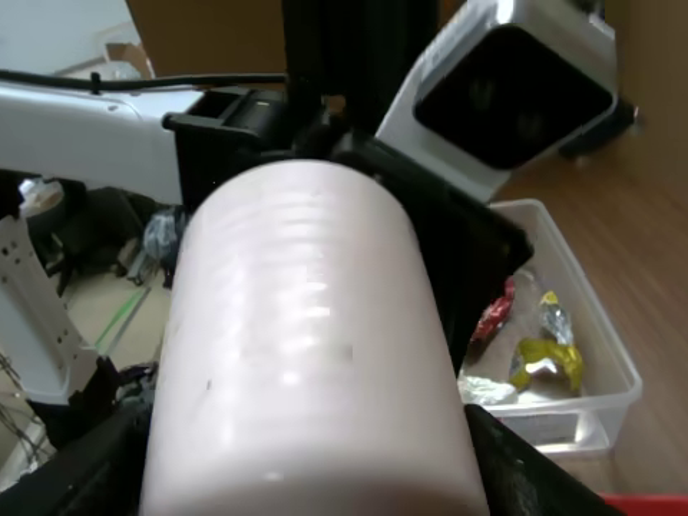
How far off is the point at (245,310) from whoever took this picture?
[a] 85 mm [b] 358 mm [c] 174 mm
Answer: a
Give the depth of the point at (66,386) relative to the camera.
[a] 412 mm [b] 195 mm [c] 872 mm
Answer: a
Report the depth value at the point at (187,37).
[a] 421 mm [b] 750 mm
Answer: b
